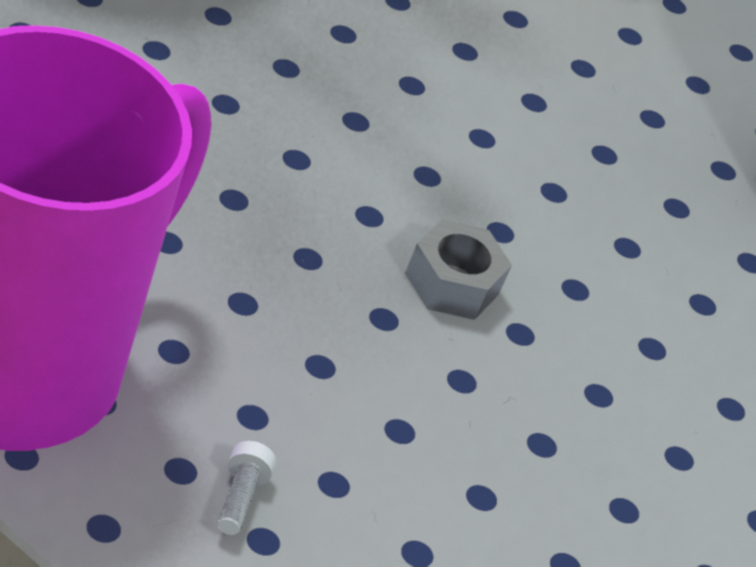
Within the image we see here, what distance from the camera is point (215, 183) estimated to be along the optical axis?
866mm

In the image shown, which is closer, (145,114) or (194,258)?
(145,114)

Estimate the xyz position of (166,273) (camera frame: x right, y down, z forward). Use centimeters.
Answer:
(-7.6, -0.4, 82.6)

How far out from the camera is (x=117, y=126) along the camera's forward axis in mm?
746

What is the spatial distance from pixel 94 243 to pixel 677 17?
1.355 feet

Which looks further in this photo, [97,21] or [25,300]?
[97,21]

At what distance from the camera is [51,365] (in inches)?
28.50

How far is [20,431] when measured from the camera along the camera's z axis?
74.5 cm

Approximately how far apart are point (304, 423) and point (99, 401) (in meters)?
0.077

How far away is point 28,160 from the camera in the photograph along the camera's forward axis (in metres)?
0.764

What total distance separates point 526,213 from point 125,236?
250mm

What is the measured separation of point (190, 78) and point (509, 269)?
0.153m

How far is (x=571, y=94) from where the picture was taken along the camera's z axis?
37.88 inches

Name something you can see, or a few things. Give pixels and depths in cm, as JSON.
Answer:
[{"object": "bolt", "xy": [247, 474], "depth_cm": 75.7}]

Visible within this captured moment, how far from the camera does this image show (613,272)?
892 millimetres

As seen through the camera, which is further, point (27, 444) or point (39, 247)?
point (27, 444)

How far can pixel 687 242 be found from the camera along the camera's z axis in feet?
3.008

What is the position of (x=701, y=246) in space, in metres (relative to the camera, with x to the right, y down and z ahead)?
(0.130, -0.015, 0.918)
